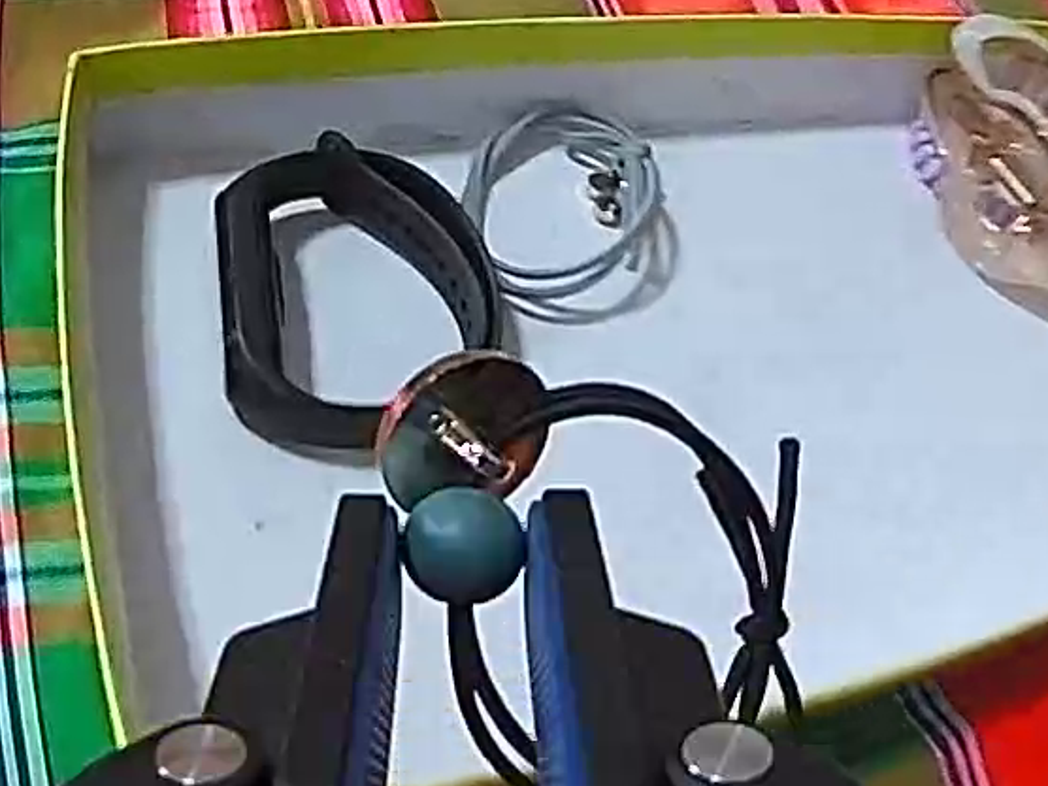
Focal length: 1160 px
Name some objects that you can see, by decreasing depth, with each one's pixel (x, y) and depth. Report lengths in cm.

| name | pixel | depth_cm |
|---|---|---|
| gray coiled cable | [622, 168] | 26.3 |
| black wristband | [385, 196] | 23.3 |

